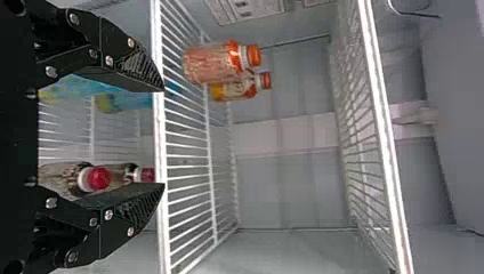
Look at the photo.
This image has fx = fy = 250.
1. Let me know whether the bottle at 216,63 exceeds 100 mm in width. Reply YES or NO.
NO
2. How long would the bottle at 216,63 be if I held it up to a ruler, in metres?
0.130 m
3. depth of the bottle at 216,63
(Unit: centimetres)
40.8 cm
